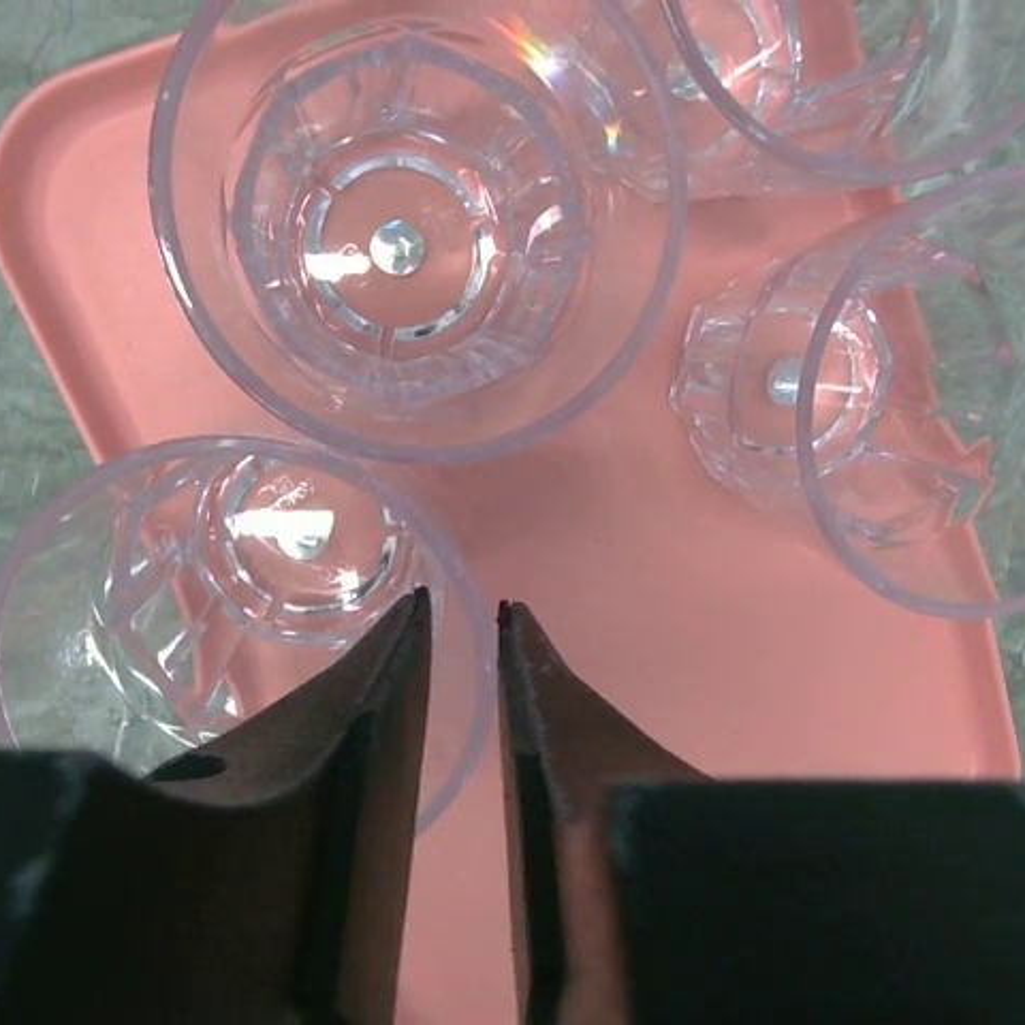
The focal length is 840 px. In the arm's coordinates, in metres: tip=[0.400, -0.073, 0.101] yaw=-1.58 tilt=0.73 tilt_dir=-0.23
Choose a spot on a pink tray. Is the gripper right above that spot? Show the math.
Pink tray: at (720, 631)
Spot straight below the gripper: (421, 533)
Gap right in the picture ≈ 0.091 m
Gap up in the picture ≈ -0.033 m
Picture right, in the arm's axes = (cos(yaw), sin(yaw)) = (cos(-1.58), sin(-1.58)) = (-0.009, -1.000)
Picture up, in the arm's axes = (-sin(yaw), cos(yaw)) = (1.000, -0.009)
Move = gap right × picture right + gap up × picture up = 0.091 × (-0.009, -1.000) + (-0.033) × (1.000, -0.009) = (-0.034, -0.091) m
New position = tip + move = (0.400, -0.073) + (-0.034, -0.091) = (0.366, -0.164) m
Length of the move = √((-0.034)² + (-0.091)²) = 0.097 m
Lined up (within 0.02 m)? 0.097 ≥ 0.02, so no
